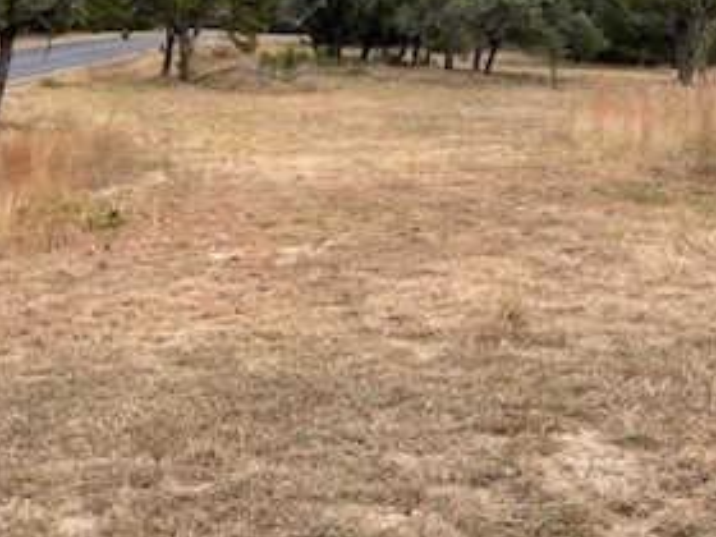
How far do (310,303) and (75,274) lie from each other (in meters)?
1.62

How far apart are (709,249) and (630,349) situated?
6.73 ft

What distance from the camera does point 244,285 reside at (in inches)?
228

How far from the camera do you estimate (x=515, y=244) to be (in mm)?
6476

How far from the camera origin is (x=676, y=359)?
156 inches

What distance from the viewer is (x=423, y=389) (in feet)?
12.5

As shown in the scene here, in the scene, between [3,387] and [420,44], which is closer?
[3,387]

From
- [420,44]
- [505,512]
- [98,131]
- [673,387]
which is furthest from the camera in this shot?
[420,44]

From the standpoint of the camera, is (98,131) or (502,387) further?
(98,131)

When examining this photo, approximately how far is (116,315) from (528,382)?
7.23 feet

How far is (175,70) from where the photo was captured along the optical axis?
1329 inches

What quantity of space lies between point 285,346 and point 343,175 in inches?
239

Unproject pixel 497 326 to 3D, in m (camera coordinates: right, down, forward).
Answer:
(0.59, 0.24, 4.61)

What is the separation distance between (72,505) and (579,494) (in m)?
1.33

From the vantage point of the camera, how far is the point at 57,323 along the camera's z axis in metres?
5.14

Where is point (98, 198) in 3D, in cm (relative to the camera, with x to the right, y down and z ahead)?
(-204, -57, 887)

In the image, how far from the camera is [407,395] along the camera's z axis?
377 cm

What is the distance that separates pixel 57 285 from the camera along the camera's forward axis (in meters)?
5.99

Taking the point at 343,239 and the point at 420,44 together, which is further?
the point at 420,44

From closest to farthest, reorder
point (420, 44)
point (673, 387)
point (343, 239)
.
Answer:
point (673, 387) → point (343, 239) → point (420, 44)

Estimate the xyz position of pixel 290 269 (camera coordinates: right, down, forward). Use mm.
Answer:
(-367, 0, 6137)

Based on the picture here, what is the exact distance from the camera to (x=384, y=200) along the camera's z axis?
8598mm

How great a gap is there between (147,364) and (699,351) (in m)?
2.11
